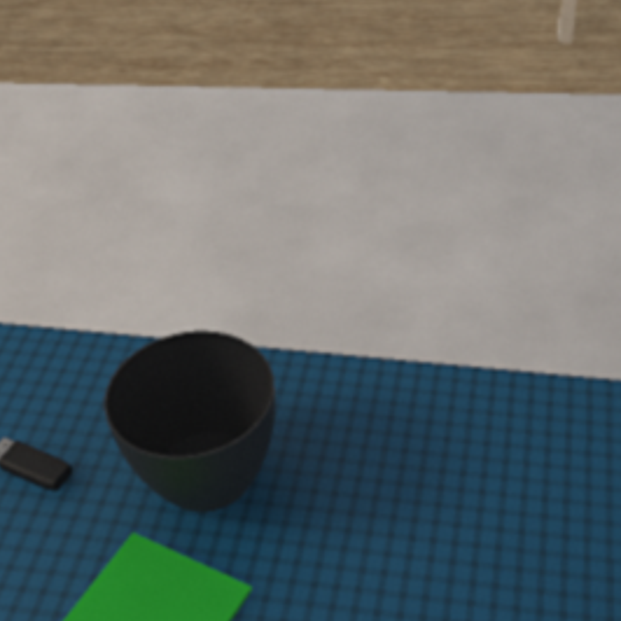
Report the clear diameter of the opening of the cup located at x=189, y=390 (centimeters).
8.2 cm

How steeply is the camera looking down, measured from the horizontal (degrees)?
44°

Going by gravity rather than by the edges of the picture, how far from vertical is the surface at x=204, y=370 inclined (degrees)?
11°

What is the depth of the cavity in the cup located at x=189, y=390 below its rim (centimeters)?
6.3 cm

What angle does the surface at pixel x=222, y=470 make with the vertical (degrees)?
8°

